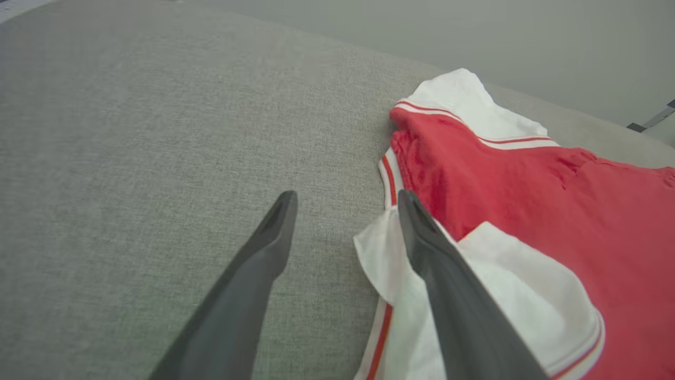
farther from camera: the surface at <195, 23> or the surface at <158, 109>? The surface at <195, 23>
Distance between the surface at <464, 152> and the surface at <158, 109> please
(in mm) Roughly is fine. 222 millimeters
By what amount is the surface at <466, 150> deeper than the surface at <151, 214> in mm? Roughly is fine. 63 millimeters
